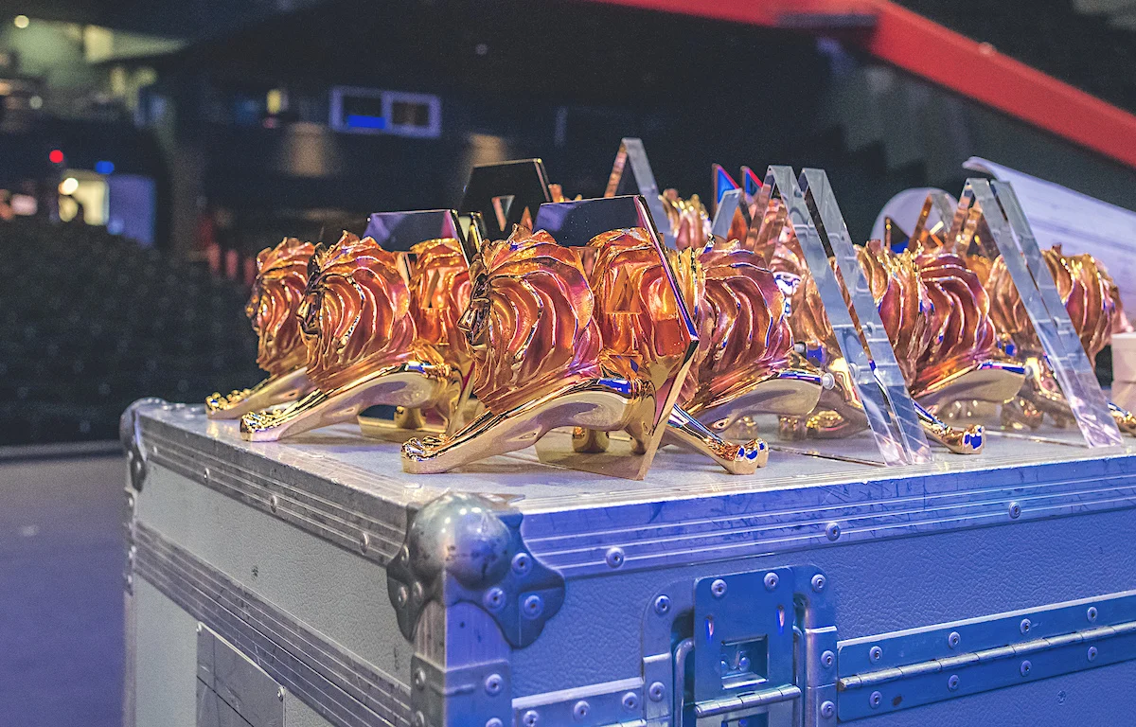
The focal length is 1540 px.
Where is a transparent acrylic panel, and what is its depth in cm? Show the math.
Pixel: (856, 357)
Edge pixels: (789, 168), (913, 461)
Span in pixels = sqrt((913 - 789)^2 + (461 - 168)^2) = 318 px
Real span ≈ 19.0 cm
Depth = focal length * real span / span in pixels = 1540 * 19.0 / 318 = 92.0 cm
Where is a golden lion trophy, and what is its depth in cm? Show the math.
Pixel: (576, 351)
Edge pixels: (402, 450), (685, 307)
Span in pixels = sqrt((685 - 402)^2 + (450 - 307)^2) = 317 px
Real span ≈ 17.0 cm
Depth = focal length * real span / span in pixels = 1540 * 17.0 / 317 = 82.6 cm
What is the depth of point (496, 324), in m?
0.834
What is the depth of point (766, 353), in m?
0.932
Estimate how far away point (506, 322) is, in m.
0.830
